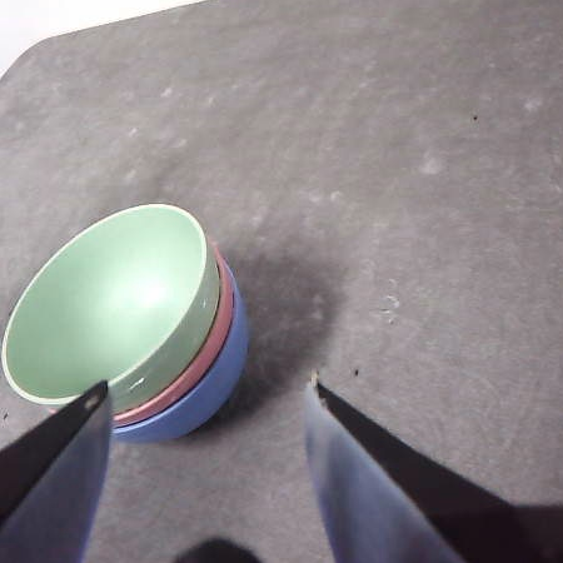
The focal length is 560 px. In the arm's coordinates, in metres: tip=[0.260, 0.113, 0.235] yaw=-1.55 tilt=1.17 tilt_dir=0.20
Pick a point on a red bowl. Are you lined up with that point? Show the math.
Red bowl: pixel (222, 332)
Going straight down, the gripper lands: below the image
Error right in the image: about -0.048 m
Error up in the image: about 0.138 m
Image right, in the arm's axes = (cos(yaw), sin(yaw)) = (cos(-1.55), sin(-1.55)) = (0.021, -1.000)
Image up, in the arm's axes = (-sin(yaw), cos(yaw)) = (1.000, 0.021)
Move = error right * image right + error up * image up = -0.048 * (0.021, -1.000) + 0.138 * (1.000, 0.021) = (0.137, 0.051) m
Target = tip + move = (0.260, 0.113) + (0.137, 0.051) = (0.397, 0.164) m
Distance to move = sqrt(0.137^2 + 0.051^2) = 0.146 m
Lined up (within 0.02 m)? 0.146 >= 0.02, so no
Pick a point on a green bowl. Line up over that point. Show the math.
Green bowl: pixel (111, 300)
Going straight down, the gripper lands: below the image
Error right in the image: about -0.144 m
Error up in the image: about 0.212 m
Image right, in the arm's axes = (cos(yaw), sin(yaw)) = (cos(-1.55), sin(-1.55)) = (0.021, -1.000)
Image up, in the arm's axes = (-sin(yaw), cos(yaw)) = (1.000, 0.021)
Move = error right * image right + error up * image up = -0.144 * (0.021, -1.000) + 0.212 * (1.000, 0.021) = (0.209, 0.148) m
Target = tip + move = (0.260, 0.113) + (0.209, 0.148) = (0.469, 0.261) m
Distance to move = sqrt(0.209^2 + 0.148^2) = 0.256 m
Lined up before the move (within 0.02 m)? 0.256 >= 0.02, so no
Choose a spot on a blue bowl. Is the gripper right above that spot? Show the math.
Blue bowl: pixel (212, 384)
Going straight down, the gripper lands: below the image
Error right in the image: about -0.063 m
Error up in the image: about 0.118 m
Image right, in the arm's axes = (cos(yaw), sin(yaw)) = (cos(-1.55), sin(-1.55)) = (0.021, -1.000)
Image up, in the arm's axes = (-sin(yaw), cos(yaw)) = (1.000, 0.021)
Move = error right * image right + error up * image up = -0.063 * (0.021, -1.000) + 0.118 * (1.000, 0.021) = (0.117, 0.065) m
Target = tip + move = (0.260, 0.113) + (0.117, 0.065) = (0.377, 0.178) m
Distance to move = sqrt(0.117^2 + 0.065^2) = 0.134 m
Lined up (within 0.02 m)? 0.134 >= 0.02, so no
